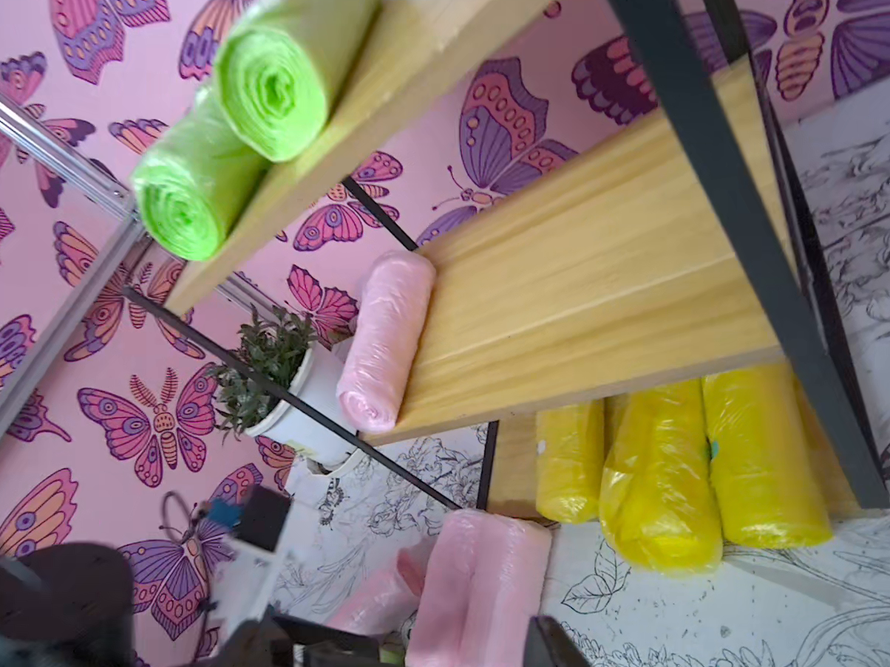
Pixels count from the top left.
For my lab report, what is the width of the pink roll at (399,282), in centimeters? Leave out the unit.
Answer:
4.8
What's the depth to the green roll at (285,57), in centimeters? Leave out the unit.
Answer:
19.6
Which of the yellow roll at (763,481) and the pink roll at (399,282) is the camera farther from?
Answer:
pink roll
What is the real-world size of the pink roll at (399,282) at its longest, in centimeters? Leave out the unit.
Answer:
13.9
